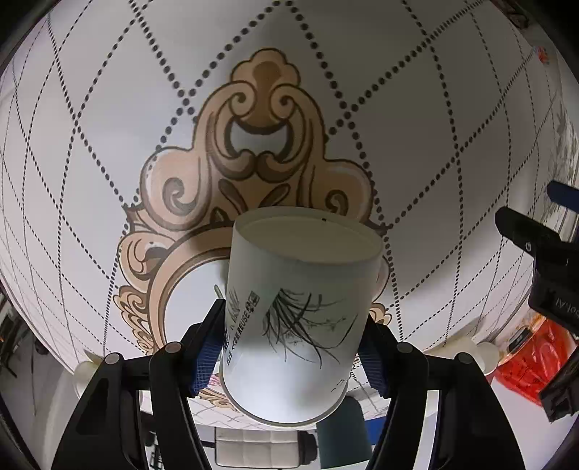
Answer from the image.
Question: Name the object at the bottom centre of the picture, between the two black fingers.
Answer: It is a white cup with a dark, grass-like design on its side.

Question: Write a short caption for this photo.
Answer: Robot gripper holding a cup over a patterned tablecloth

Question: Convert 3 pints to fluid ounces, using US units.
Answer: Three US pints is 48 US fluid ounces.

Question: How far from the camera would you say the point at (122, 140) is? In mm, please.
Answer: about 86 millimetres

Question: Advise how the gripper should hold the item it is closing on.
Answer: Grip both sides gently and keep it upright.

